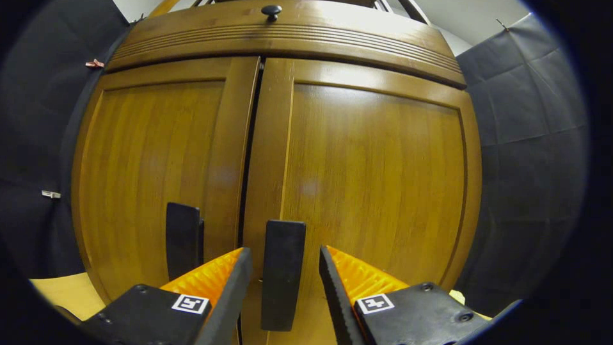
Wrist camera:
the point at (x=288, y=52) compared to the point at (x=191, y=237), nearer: point at (x=191, y=237)
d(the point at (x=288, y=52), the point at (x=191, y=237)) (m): 0.23
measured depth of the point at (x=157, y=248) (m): 0.16
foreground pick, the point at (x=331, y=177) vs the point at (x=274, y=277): point at (x=274, y=277)
